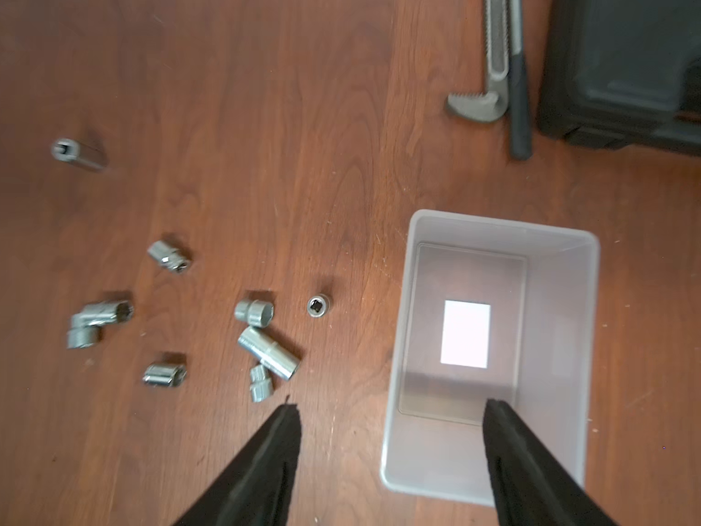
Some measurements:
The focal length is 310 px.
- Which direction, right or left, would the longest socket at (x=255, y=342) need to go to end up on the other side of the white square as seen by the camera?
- right
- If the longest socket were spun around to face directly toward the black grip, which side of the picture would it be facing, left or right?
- right
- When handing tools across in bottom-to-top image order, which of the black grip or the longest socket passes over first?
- the longest socket
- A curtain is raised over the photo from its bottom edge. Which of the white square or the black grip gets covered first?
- the white square
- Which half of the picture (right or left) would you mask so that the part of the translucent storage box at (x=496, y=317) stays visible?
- left
